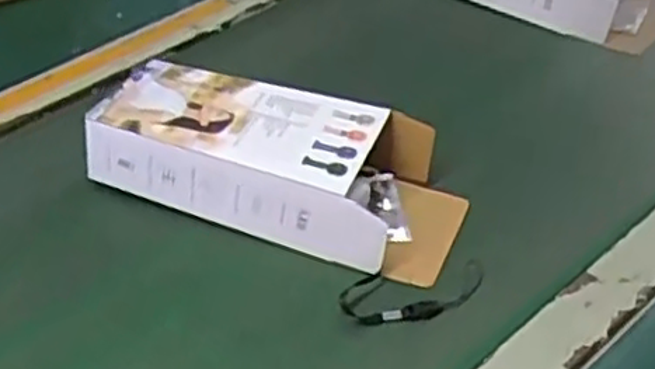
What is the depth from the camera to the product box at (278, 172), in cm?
60.2
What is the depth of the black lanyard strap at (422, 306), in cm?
53.7
